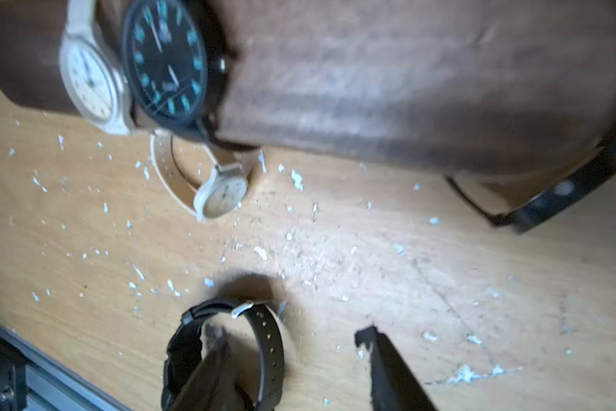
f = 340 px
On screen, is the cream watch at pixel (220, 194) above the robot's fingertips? yes
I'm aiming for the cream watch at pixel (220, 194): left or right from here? left
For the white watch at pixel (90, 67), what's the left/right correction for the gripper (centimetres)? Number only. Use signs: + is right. -7.5
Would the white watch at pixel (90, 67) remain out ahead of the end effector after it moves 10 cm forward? no
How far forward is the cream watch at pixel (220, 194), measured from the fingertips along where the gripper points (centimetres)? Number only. 9.4
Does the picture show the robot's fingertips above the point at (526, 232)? no
